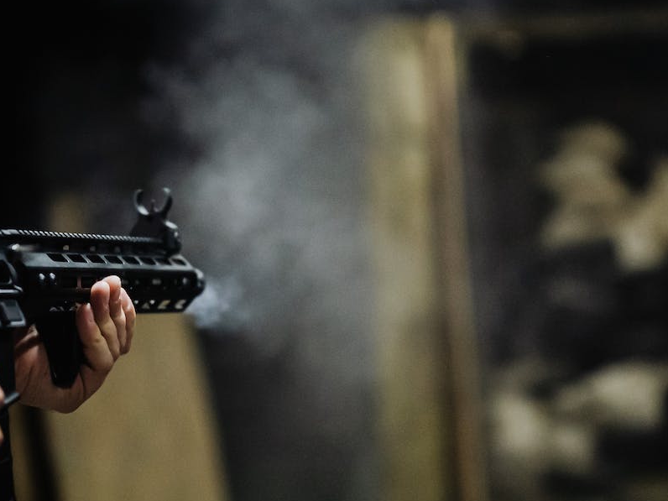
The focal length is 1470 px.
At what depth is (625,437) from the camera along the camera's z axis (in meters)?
7.36

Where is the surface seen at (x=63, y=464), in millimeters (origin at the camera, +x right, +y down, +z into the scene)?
(-675, 536, 3646)

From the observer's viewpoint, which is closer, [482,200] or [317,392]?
[317,392]

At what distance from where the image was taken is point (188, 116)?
15.8ft

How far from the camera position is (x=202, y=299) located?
12.4 ft

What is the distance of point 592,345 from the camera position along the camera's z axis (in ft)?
24.5

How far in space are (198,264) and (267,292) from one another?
2.88ft

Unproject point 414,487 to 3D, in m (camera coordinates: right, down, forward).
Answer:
(0.35, 1.04, 6.59)

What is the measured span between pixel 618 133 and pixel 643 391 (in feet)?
4.21

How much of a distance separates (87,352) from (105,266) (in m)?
0.09

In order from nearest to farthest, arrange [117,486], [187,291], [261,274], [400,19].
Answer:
[187,291] < [117,486] < [261,274] < [400,19]

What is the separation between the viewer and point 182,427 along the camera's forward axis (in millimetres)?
4352

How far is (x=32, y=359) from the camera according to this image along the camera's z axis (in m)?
1.56

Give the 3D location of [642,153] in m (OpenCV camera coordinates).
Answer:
(1.53, -0.48, 7.57)

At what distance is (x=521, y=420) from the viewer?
733 cm

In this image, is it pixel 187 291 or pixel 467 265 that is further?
pixel 467 265

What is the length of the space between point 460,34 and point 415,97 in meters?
0.52

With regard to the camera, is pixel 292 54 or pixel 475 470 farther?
pixel 475 470

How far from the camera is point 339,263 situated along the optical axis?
19.0 feet

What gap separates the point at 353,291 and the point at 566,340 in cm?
188

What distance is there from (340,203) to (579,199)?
2.07 metres

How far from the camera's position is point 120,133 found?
15.1ft

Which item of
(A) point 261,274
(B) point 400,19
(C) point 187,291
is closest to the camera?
(C) point 187,291
